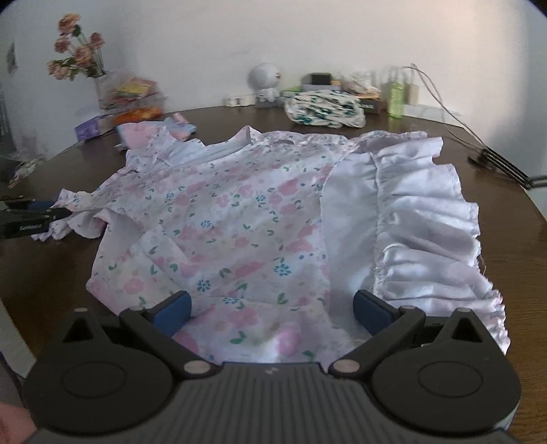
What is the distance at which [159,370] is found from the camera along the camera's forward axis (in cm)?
5.2

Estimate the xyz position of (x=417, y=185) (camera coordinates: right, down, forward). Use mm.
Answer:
(150, -50, 233)

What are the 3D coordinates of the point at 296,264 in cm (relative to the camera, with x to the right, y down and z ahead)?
(1.6, 2.1, 17.6)

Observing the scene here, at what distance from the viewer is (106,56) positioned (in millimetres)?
738

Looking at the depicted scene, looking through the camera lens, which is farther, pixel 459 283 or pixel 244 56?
pixel 244 56

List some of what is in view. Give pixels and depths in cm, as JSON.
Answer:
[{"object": "dress", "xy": [239, 222], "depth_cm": 22.9}, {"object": "green-print folded cloth", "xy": [325, 109], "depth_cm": 44.7}]

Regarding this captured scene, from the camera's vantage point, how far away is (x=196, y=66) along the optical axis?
2.294 ft

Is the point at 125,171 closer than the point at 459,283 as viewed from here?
No

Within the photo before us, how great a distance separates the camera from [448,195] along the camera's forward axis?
22.2 centimetres

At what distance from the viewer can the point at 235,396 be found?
0.151ft

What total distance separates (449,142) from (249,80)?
594 millimetres

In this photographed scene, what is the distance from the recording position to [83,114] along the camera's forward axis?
724 mm

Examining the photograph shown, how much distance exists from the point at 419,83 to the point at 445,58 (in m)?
0.119

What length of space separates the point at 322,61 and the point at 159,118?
581 millimetres

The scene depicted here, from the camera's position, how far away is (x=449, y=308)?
12.7 cm

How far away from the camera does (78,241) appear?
9.47 inches

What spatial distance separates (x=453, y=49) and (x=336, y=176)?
600 mm

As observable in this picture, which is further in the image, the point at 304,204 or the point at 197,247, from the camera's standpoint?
the point at 304,204
